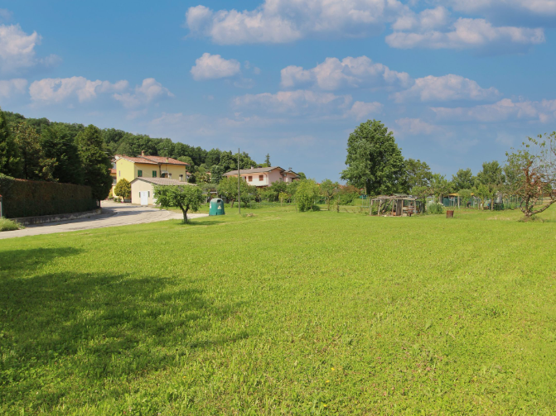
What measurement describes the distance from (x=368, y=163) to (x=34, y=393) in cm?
5231

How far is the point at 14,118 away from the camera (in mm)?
66739

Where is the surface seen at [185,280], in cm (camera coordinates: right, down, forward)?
(-195, 154, 758)

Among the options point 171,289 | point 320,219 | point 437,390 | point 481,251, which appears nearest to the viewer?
point 437,390

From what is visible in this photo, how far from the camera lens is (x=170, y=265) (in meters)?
9.15

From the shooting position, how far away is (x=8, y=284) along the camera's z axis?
7244 millimetres

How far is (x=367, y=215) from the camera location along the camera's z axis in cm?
3163

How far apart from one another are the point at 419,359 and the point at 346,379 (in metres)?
1.02

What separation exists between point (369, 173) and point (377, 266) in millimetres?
46228

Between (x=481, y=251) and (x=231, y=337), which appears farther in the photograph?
(x=481, y=251)

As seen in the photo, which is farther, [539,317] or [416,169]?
[416,169]

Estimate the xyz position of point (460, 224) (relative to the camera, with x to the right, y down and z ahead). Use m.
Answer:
(10.72, 0.98, 20.35)

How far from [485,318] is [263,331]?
11.2 feet

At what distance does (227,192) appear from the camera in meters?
48.5

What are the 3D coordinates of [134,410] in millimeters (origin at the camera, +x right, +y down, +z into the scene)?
(-1266, 1799, 3199)

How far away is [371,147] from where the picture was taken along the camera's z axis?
2076 inches

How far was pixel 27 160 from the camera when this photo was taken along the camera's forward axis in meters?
30.8

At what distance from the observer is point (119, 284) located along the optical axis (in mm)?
7288

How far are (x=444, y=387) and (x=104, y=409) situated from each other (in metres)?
3.24

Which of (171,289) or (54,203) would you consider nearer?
(171,289)

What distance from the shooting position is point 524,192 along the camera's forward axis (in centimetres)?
2142

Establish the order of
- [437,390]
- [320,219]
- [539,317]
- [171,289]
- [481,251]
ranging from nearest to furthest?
[437,390], [539,317], [171,289], [481,251], [320,219]

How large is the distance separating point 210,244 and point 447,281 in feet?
27.4
